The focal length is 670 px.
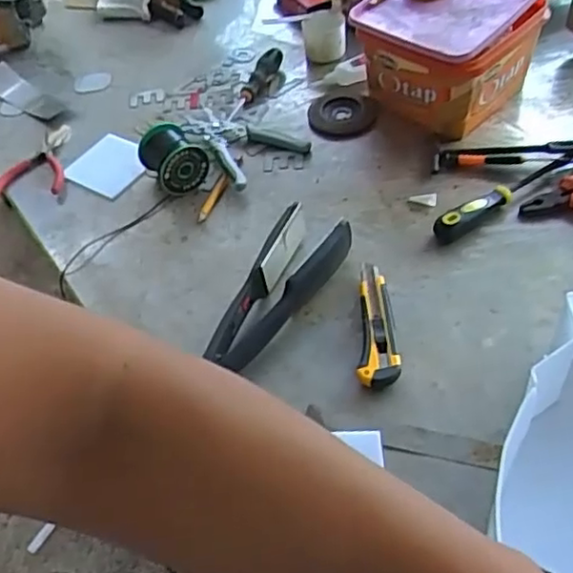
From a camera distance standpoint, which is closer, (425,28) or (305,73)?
(425,28)

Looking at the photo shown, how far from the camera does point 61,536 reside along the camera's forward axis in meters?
1.374

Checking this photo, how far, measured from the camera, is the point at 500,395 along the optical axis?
0.662m

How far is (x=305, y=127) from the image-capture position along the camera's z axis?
3.219ft

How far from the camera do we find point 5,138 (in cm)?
105.1

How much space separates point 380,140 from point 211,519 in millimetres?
737

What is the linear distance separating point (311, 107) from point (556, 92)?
36.0 centimetres

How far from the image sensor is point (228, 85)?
3.470 feet

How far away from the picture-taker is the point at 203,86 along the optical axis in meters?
1.072

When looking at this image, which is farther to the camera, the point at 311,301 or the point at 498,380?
the point at 311,301

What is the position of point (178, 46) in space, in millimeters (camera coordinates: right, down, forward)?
(-191, -426, 1195)

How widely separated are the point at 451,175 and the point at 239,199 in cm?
27.6

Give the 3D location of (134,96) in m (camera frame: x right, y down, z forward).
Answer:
(-0.237, -0.297, 1.051)

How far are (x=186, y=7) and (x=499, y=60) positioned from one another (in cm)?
63.7

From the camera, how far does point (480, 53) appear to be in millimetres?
833

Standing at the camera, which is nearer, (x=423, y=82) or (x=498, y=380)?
(x=498, y=380)

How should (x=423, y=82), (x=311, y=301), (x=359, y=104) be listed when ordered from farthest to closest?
(x=359, y=104) → (x=423, y=82) → (x=311, y=301)

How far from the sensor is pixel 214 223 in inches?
33.52

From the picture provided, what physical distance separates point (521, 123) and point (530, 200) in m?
0.163

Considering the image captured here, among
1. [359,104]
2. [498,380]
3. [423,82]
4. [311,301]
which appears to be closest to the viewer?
[498,380]

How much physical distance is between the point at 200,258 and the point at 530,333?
38.9 centimetres

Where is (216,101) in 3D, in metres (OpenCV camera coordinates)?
(-0.107, -0.284, 1.035)

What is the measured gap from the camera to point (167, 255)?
84.1 cm
